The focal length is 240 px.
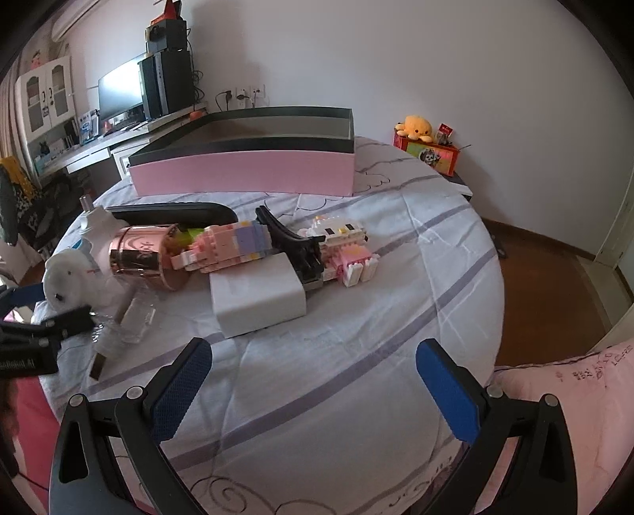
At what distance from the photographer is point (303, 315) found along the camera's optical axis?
0.444ft

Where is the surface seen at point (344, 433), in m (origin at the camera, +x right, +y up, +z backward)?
(0.014, -0.071, -0.089)

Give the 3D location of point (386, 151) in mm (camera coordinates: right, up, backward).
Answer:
(117, 187, -337)

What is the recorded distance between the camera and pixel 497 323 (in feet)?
0.42

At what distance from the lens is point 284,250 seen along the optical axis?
148mm

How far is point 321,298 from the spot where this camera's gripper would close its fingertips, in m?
0.03

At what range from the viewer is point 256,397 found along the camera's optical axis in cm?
10.1

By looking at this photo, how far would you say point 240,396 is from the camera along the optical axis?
10.1 cm

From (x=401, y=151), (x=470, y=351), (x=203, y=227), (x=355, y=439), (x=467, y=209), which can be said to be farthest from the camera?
(x=401, y=151)

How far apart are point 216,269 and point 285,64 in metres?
1.35

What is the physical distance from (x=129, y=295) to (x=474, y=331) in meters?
0.23

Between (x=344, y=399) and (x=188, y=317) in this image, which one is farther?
(x=188, y=317)

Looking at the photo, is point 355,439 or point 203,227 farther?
point 203,227

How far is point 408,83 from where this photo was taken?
0.92 metres

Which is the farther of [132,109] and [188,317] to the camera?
[132,109]

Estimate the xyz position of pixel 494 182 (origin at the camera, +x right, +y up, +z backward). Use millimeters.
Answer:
(1197, 580, -1190)

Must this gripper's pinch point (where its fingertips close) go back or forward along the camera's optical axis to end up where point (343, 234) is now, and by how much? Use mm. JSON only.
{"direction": "forward", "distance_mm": 22}

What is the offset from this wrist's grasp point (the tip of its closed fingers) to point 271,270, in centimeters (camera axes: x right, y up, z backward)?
(-2.4, 3.7, -0.6)

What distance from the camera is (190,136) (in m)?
0.34

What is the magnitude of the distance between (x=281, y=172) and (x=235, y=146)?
54 mm

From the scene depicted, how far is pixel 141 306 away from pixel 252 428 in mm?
106

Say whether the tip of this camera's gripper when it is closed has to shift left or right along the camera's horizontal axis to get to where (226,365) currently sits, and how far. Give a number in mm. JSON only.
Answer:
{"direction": "left", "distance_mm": 45}

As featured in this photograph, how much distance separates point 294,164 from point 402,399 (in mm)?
210

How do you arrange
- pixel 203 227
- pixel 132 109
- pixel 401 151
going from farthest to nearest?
pixel 132 109 > pixel 401 151 > pixel 203 227

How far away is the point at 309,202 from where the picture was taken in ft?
0.74

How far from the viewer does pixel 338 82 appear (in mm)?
987

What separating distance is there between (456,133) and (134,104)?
1.93 m
